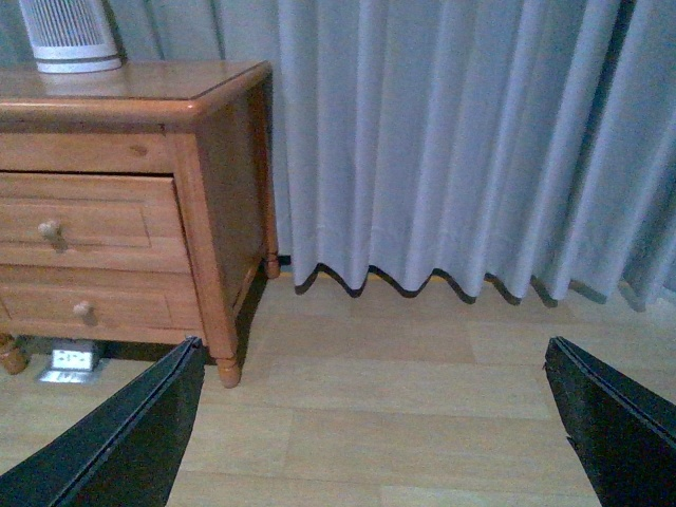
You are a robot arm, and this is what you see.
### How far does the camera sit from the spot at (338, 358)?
83.3 centimetres, roughly.

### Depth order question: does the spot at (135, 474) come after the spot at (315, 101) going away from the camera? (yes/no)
No

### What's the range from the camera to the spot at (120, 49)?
Maybe 81.1 centimetres.

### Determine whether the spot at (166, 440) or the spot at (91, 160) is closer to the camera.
Closer: the spot at (166, 440)

